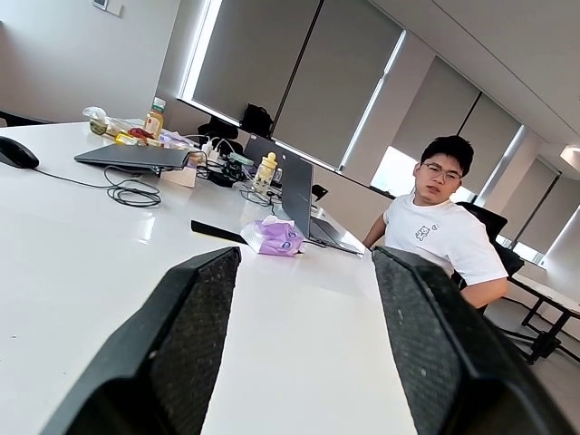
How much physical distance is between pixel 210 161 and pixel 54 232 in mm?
950

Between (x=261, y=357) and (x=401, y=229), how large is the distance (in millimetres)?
1028

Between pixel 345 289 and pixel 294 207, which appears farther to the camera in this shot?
pixel 294 207

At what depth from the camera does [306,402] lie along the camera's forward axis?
0.980 ft

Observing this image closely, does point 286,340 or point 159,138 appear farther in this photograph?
point 159,138

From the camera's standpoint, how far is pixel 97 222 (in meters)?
0.443

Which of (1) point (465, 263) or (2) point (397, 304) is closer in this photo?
(2) point (397, 304)

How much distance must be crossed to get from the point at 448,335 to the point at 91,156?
855 mm

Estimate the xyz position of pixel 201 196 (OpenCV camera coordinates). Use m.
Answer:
(-0.292, -0.115, 0.816)

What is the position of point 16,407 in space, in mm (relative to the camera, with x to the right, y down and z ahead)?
(-195, 118, 184)

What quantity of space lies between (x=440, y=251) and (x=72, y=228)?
109.7cm

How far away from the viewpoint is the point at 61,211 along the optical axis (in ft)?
1.397

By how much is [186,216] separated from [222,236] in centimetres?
9.8

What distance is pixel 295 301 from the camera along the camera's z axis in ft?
1.599

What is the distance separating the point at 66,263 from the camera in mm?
331

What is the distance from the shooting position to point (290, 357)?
35.1cm

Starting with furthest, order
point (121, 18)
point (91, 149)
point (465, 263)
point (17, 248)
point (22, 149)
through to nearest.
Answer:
point (121, 18) → point (465, 263) → point (91, 149) → point (22, 149) → point (17, 248)

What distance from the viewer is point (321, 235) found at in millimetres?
963

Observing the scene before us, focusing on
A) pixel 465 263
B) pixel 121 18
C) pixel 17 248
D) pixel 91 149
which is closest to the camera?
pixel 17 248

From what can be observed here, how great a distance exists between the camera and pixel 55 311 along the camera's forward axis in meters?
0.266

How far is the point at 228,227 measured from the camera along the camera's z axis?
2.233 ft

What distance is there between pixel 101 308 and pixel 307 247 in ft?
1.838

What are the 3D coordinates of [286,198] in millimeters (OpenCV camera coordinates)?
(-51, -143, 1062)
